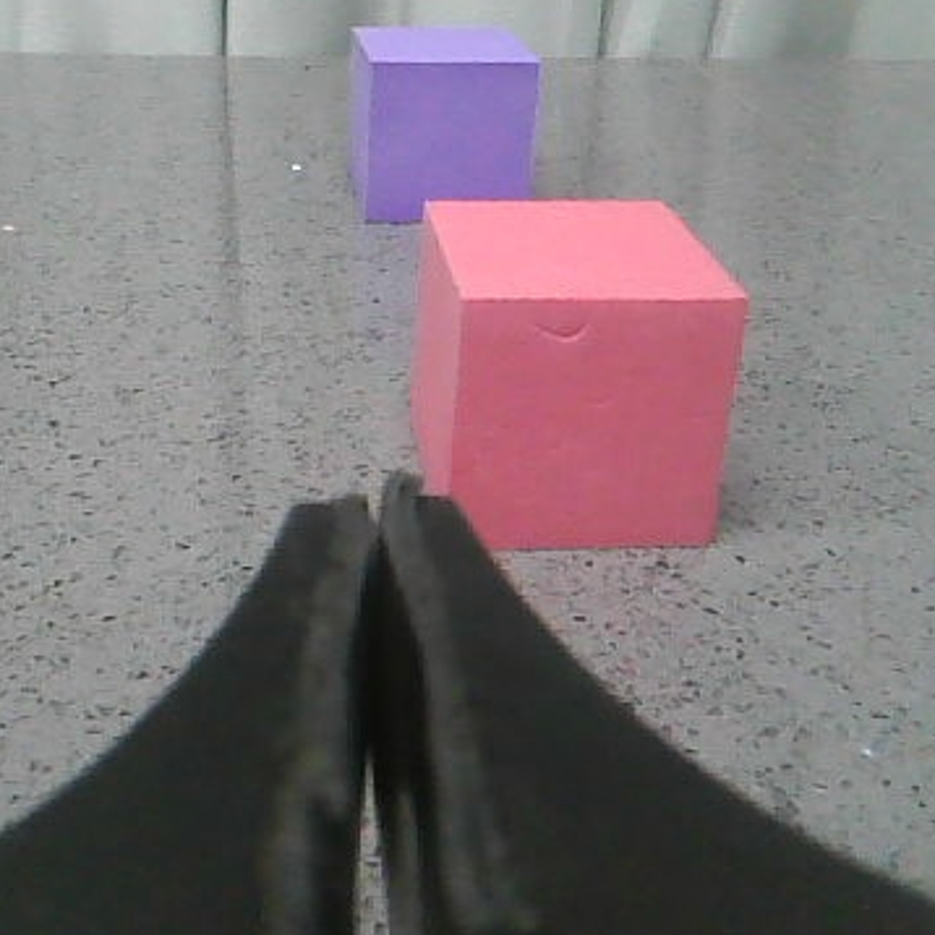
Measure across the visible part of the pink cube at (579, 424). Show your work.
Real size ≈ 8.0 cm
Edge pixels: (579, 202), (579, 547)
Size in pixels = 547 - 202 = 345 px
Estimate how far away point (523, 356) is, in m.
0.258
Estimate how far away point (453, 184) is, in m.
0.461
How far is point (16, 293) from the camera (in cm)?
39.8
